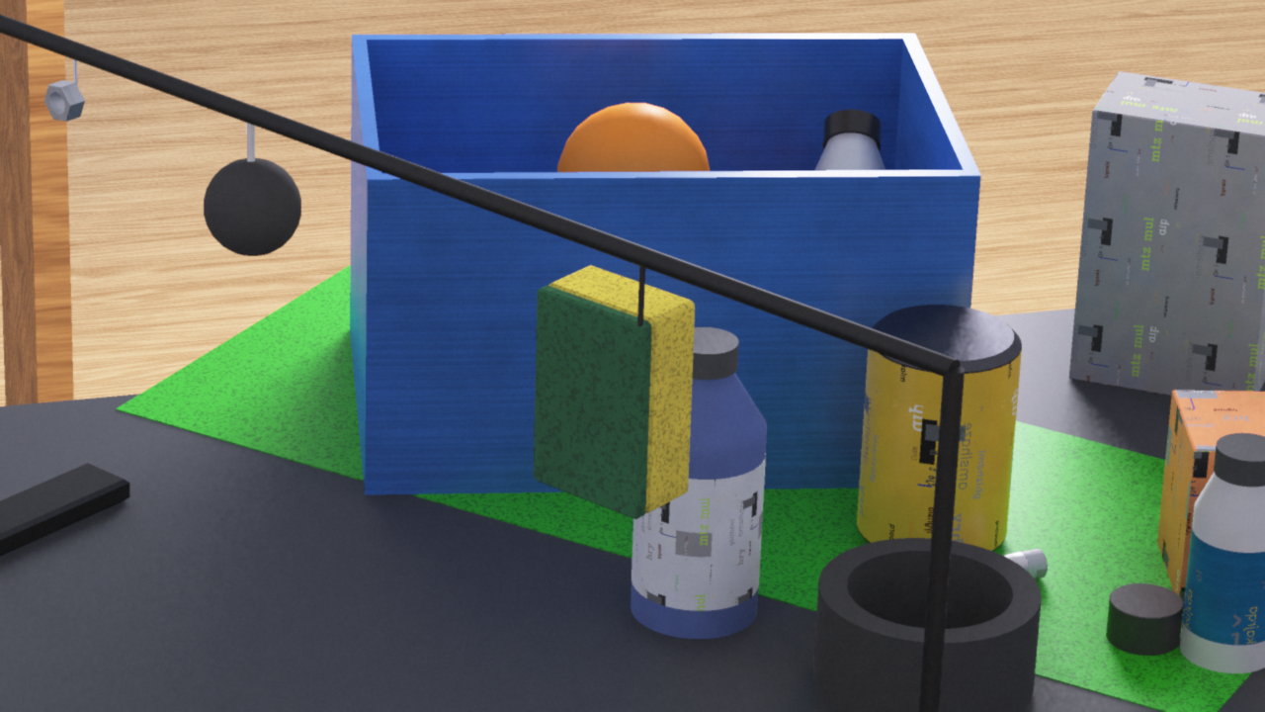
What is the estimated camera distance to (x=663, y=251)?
78.60 inches

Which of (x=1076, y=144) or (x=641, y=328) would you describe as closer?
(x=641, y=328)

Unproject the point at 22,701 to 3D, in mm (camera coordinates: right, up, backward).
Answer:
(-275, -156, -1838)

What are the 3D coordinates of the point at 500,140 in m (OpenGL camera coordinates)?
(-0.070, 0.114, -2.171)

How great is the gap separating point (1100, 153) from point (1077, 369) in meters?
0.125

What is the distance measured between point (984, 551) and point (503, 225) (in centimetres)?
28.6

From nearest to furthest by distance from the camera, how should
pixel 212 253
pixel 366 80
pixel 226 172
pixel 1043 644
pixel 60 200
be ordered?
pixel 226 172
pixel 1043 644
pixel 366 80
pixel 60 200
pixel 212 253

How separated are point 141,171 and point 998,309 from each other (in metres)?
0.962

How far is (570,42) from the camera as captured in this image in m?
2.151

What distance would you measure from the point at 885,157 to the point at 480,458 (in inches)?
12.24

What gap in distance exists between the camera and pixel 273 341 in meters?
2.198

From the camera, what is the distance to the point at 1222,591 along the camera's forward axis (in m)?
1.884

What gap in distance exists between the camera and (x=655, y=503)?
168.5 centimetres

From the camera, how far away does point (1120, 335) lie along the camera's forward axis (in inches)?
85.49

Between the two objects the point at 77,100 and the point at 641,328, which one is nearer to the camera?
the point at 641,328

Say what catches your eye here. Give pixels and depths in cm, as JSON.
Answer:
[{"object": "can", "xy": [915, 424], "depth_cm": 195.5}]

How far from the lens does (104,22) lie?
4.882 meters

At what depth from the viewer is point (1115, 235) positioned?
2150 millimetres
